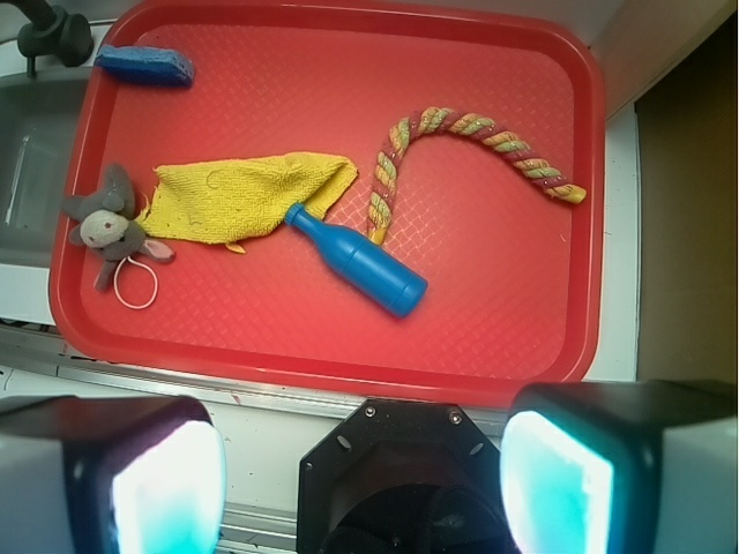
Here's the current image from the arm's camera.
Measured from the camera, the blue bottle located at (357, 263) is two hundred sixty-six millimetres away.
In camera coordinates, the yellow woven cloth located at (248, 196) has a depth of two hundred seventy-three millimetres.
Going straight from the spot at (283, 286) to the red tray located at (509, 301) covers one hundred seventy-two millimetres.
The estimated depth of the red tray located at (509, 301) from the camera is two hundred eighty-five millimetres.
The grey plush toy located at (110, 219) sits two hundred sixty-nine millimetres from the camera.
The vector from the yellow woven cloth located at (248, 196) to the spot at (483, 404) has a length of two hundred twenty-five millimetres.
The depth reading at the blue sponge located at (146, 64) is two hundred ninety-five millimetres.
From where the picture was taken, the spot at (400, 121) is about two hundred eighty-eight millimetres away.
